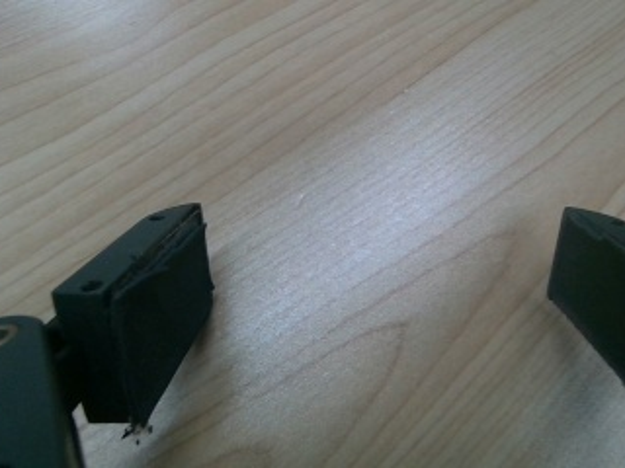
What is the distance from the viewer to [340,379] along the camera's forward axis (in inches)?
3.71

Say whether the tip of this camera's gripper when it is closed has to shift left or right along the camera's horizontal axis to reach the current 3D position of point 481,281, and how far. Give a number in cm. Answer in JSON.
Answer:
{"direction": "right", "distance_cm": 2.2}

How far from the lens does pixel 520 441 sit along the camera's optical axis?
8.7 cm

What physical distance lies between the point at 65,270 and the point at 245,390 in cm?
5.3

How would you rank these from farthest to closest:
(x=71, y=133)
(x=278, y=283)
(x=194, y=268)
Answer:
(x=71, y=133) > (x=278, y=283) > (x=194, y=268)

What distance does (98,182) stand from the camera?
0.118 m

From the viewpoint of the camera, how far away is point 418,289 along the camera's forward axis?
10.2 centimetres

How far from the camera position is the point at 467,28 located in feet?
0.467

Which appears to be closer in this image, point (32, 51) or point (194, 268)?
point (194, 268)

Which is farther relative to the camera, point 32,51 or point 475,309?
point 32,51

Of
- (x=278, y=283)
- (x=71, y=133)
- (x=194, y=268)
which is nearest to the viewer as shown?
(x=194, y=268)

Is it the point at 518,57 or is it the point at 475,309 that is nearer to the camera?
the point at 475,309

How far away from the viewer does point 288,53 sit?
13.8cm

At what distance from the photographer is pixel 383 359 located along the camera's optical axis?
0.096m

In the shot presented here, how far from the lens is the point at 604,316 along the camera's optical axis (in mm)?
73

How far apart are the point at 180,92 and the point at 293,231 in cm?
5.8

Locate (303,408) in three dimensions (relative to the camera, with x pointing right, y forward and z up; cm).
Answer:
(-0.2, 9.2, -3.8)

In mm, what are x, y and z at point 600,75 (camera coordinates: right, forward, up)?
(96, 132, 53)

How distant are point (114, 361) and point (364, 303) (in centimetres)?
5.5

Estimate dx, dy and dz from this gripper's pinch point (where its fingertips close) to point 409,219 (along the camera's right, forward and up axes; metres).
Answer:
(0.005, 0.001, 0.006)

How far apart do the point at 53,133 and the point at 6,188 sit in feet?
0.063

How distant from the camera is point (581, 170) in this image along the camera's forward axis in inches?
4.58

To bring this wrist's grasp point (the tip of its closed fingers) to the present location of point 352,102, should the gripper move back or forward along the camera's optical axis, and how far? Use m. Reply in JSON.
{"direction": "forward", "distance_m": 0.019}

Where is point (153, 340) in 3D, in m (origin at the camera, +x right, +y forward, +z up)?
(-0.026, 0.072, -0.018)

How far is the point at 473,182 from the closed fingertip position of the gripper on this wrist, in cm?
3.0

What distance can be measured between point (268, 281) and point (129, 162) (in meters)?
0.052
